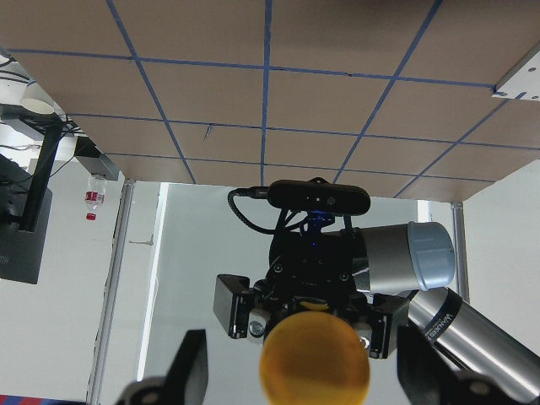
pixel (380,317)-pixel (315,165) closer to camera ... pixel (380,317)
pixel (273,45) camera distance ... 656 mm
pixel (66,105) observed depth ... 888 mm
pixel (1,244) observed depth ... 1055 mm
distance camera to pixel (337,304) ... 260 mm
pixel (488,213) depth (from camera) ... 2512 mm
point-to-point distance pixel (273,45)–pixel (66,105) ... 530 mm
